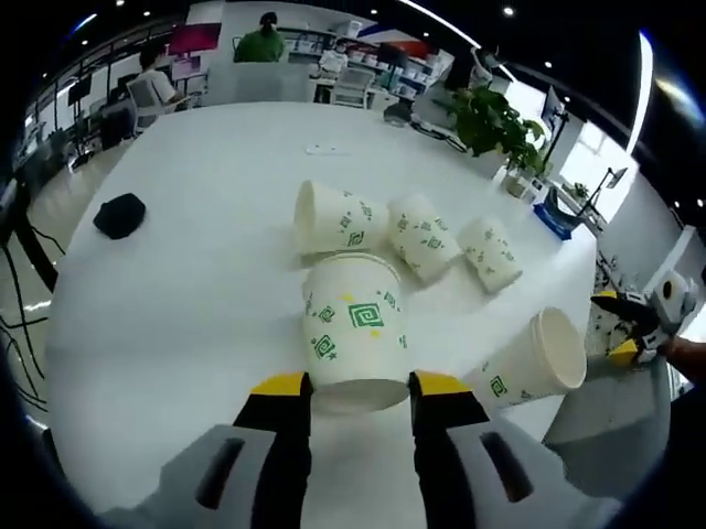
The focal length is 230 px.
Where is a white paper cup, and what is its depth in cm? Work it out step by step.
Position in the image: (354, 316)
Opposite edges: (305, 339), (404, 326)
Apparent size = √((404 - 305)² + (339 - 326)²) = 100 px
Physical size ≈ 5.2 cm
Distance = focal length × physical size / apparent size = 230 × 5.2 / 100 = 12.0 cm
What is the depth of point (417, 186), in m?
0.424
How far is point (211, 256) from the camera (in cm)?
20.1
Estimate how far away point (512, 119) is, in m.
0.503
